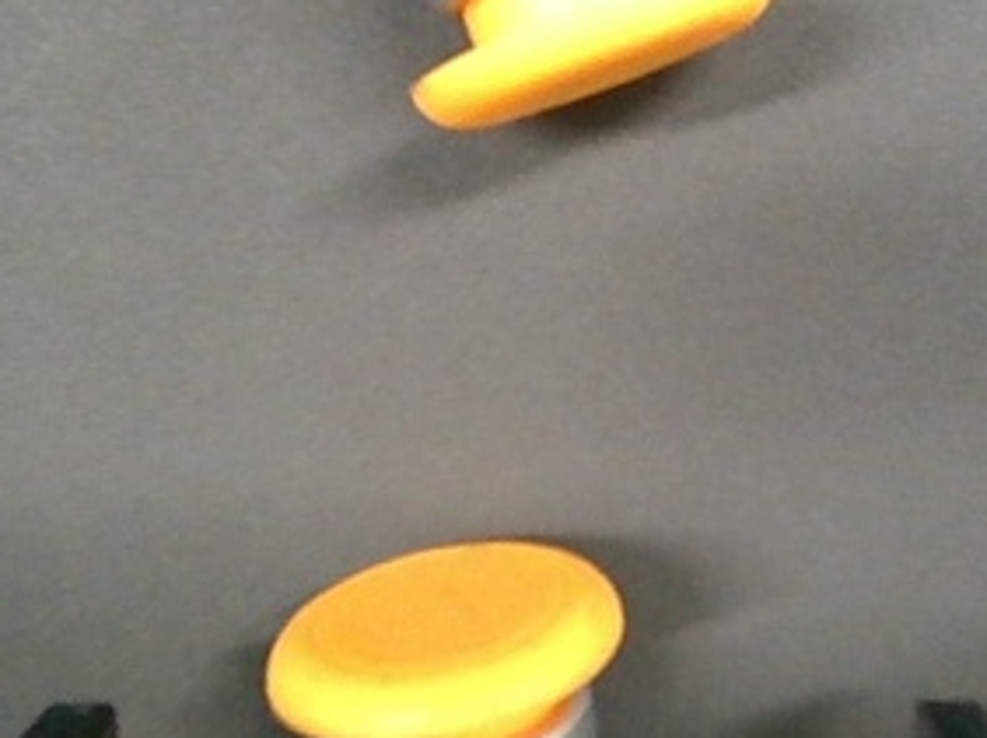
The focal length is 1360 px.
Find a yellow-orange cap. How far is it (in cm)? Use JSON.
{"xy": [442, 655], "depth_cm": 14.1}
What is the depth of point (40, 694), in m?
0.17
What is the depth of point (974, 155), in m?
0.16
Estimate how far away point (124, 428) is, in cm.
16.4
